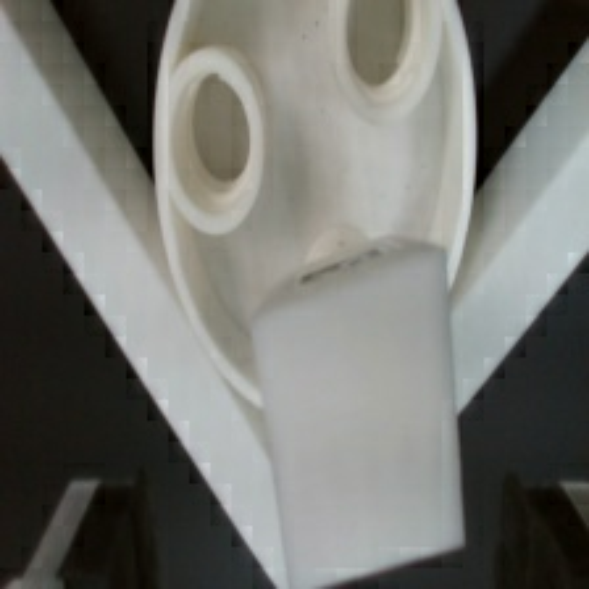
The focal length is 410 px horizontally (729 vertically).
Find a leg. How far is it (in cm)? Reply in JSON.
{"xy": [364, 395], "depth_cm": 8.0}
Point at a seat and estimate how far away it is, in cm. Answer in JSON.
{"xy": [316, 132], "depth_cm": 15.3}
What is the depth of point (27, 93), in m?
0.124
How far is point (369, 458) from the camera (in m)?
0.082
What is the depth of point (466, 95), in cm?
12.8
